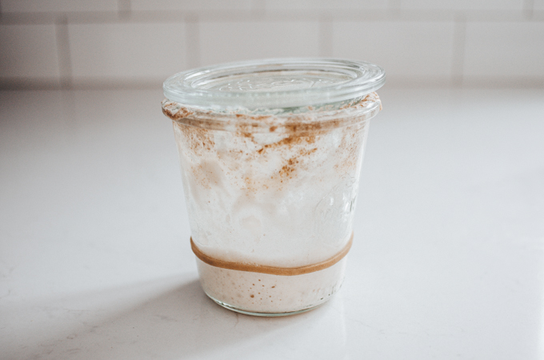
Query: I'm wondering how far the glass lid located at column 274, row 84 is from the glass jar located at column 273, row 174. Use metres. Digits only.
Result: 0.059
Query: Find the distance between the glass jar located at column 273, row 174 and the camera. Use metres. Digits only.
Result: 0.327
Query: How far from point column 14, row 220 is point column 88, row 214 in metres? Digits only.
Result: 0.045
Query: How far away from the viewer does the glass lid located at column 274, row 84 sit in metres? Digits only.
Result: 0.365
